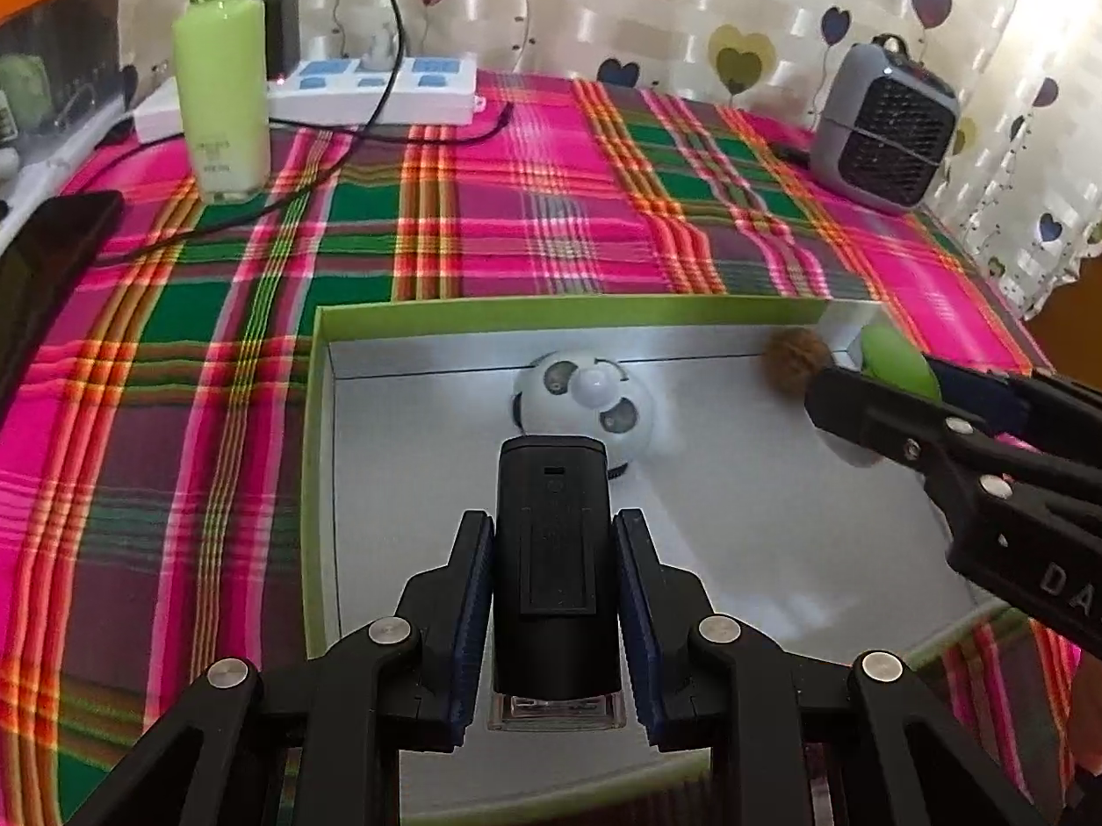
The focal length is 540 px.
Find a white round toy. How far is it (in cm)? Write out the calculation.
Pixel: (568, 391)
Edges: (520, 372), (650, 438)
Size in pixels = sqrt((650 - 520)^2 + (438 - 372)^2) = 146 px
Real size: about 4.8 cm
Distance = focal length * real size / size in pixels = 540 * 4.8 / 146 = 17.8 cm
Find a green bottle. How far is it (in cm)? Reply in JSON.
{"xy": [222, 79], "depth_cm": 18.9}
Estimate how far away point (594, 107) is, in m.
0.384
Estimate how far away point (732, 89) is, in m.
0.474
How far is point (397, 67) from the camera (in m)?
0.285
